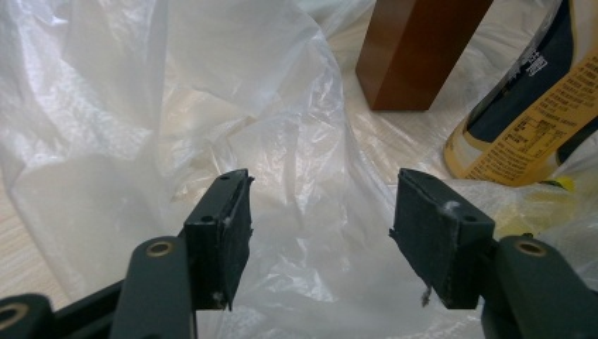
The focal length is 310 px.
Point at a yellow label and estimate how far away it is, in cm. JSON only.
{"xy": [563, 109], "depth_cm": 15.4}
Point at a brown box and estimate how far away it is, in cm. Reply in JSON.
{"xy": [420, 31], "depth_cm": 19.0}
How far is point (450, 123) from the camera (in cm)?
23.8
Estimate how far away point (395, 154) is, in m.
0.212
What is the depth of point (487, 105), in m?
0.189
